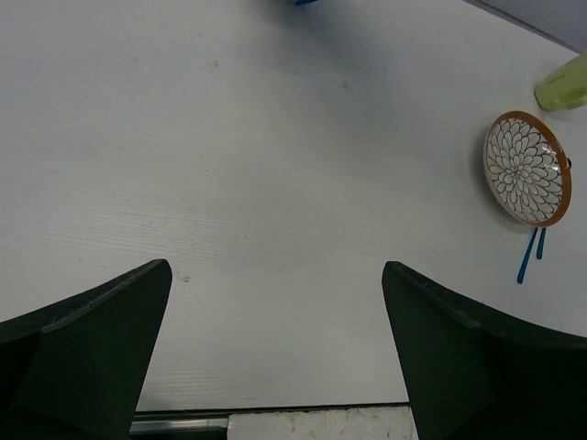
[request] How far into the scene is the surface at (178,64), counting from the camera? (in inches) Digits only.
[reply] 17.0
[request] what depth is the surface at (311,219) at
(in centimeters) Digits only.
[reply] 46.5
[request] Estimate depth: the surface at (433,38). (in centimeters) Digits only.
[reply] 59.2
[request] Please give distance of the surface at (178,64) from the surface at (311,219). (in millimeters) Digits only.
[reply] 251
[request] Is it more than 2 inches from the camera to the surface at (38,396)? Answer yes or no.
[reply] yes
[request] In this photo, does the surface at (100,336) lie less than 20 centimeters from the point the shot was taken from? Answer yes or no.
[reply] yes
